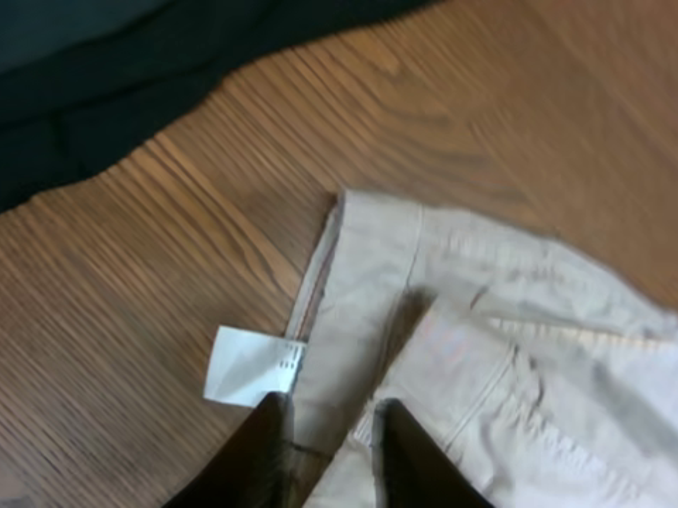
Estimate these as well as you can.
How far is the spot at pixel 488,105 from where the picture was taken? 265 mm
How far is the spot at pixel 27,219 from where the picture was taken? 217 mm
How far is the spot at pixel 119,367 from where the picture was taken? 219 mm
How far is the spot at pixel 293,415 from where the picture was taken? 228 mm
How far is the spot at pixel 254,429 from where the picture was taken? 76 mm
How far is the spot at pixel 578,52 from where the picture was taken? 279 mm
